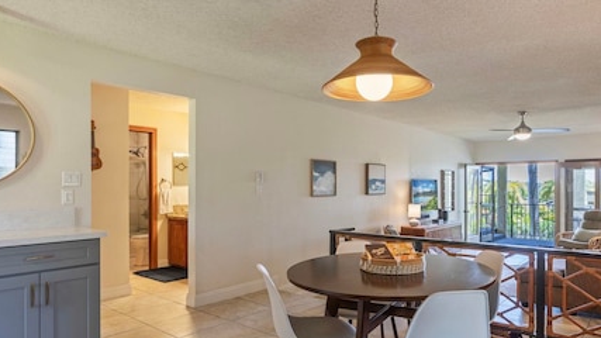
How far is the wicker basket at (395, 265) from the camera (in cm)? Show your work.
Endpoints: (359, 265), (424, 266)
Actual span ≈ 34.6 cm
Apparent span = √((424 − 359)² + (266 − 265)²) = 65 px
Focal length ≈ 400 px
Distance = focal length × actual span ÷ apparent span = 400 × 34.6 ÷ 65 = 212.9 cm
